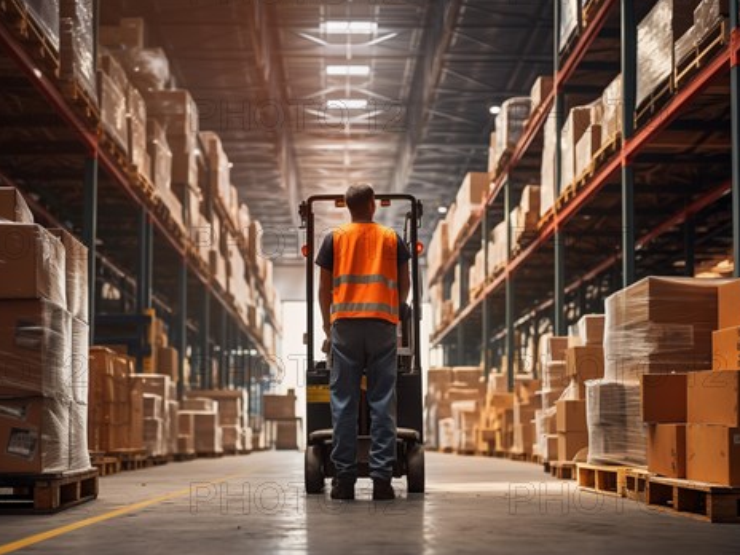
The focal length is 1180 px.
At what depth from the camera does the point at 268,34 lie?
2404 centimetres

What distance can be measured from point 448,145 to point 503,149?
8.87 metres

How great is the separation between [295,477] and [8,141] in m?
5.65

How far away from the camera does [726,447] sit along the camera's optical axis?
19.2 feet

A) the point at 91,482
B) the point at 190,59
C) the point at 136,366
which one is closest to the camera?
the point at 91,482

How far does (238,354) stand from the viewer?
36.4 m

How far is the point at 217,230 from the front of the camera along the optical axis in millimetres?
24450

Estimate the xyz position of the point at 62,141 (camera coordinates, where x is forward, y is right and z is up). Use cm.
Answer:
(1385, -361, 161)

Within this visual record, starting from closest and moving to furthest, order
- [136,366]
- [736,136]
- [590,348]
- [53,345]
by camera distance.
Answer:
[53,345] → [736,136] → [590,348] → [136,366]

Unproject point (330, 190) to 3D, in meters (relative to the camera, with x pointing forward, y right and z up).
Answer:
(37.10, -1.23, 2.73)

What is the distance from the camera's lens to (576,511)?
20.7ft

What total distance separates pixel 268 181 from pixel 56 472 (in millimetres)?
27611

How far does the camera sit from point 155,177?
1728cm

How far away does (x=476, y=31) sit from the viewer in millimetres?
22067

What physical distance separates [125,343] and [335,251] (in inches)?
453

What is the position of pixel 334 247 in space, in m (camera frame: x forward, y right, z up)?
(6.75, -0.21, 0.17)

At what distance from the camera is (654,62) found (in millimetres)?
11804

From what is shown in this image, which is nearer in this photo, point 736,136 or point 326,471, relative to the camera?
point 326,471

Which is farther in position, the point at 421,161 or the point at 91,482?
the point at 421,161

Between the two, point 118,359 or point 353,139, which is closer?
point 118,359

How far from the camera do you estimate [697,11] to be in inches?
411

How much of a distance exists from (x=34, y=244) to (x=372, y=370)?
1972mm

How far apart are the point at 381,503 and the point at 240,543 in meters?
2.22
